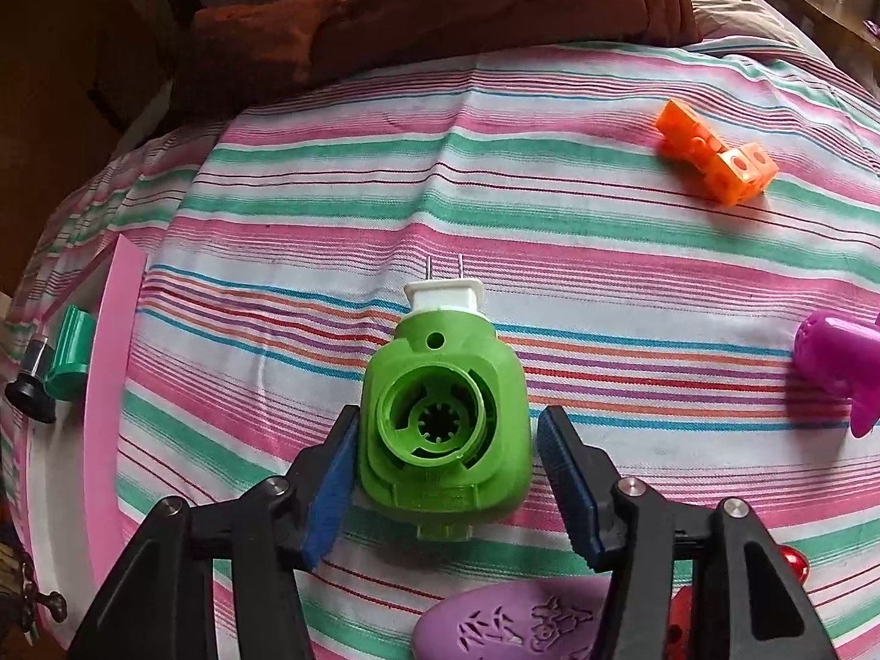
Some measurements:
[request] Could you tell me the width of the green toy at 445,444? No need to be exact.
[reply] roughly 46 mm
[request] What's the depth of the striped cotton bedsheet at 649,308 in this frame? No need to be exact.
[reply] roughly 131 mm
